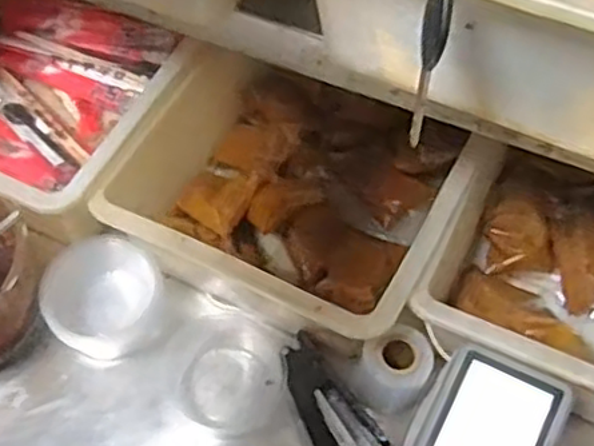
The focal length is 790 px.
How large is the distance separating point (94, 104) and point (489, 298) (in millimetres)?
452

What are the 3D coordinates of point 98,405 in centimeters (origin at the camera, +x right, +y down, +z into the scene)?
(-17.2, 15.8, 67.1)

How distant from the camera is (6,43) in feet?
2.861

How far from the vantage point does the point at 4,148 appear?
0.800 m

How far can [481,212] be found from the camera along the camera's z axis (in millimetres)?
766

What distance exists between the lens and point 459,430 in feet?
2.567

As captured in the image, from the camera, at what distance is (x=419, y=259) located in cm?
61.9

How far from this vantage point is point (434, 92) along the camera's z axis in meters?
0.450

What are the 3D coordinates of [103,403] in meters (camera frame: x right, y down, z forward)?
(-0.168, 0.157, 0.671)

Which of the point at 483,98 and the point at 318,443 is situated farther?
the point at 318,443

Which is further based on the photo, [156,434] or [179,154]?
[179,154]

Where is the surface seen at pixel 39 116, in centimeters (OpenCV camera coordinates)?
(-27.7, -11.5, 83.0)

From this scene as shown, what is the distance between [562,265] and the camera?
2.388 feet

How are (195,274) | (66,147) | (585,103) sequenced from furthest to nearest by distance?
(66,147)
(195,274)
(585,103)

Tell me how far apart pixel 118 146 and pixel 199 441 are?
10.20 inches

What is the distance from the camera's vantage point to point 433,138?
76.6 centimetres

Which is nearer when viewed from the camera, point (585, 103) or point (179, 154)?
point (585, 103)

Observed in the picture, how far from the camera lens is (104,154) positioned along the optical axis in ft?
2.184

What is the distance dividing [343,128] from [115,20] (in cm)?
29.3

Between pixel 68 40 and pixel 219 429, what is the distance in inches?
18.81

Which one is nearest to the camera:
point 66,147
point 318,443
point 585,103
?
point 585,103

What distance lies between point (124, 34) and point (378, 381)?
19.14 inches

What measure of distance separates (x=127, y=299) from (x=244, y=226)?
0.128 m
